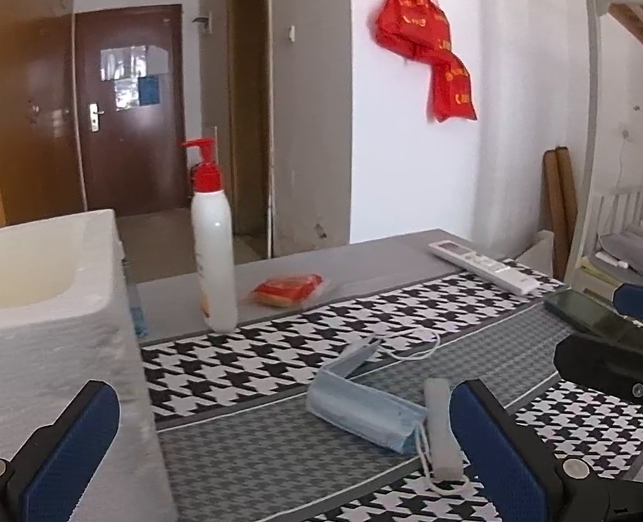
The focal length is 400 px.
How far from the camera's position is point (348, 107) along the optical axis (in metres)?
1.419

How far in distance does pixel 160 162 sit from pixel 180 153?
0.690 ft

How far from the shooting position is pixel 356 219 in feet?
5.159

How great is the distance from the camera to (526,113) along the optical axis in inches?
73.26

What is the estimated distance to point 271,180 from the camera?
2.209m

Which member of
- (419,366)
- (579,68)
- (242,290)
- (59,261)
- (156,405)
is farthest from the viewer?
(579,68)

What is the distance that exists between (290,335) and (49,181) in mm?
2085

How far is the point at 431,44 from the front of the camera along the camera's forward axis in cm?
131.5

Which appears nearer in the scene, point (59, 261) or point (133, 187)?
point (59, 261)

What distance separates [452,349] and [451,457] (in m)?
0.160

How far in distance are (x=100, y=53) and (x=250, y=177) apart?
1.955m

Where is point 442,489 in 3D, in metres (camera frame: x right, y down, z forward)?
(0.086, 0.153, 0.232)

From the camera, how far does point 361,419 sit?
10.63 inches

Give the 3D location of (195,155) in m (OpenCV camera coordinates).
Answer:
(-1.212, -1.040, 3.683)

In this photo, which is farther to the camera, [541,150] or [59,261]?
[541,150]

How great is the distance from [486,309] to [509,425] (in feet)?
1.360

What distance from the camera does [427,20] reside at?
126.8 cm

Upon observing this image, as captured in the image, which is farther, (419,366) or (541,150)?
(541,150)

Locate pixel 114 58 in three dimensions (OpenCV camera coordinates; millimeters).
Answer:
(-1844, -1877, 2977)

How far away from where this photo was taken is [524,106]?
183.9 cm

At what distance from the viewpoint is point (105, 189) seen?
3.352 m

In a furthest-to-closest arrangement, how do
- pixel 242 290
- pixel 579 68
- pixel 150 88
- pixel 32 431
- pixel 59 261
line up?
pixel 150 88, pixel 579 68, pixel 242 290, pixel 59 261, pixel 32 431

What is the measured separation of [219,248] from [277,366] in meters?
0.125
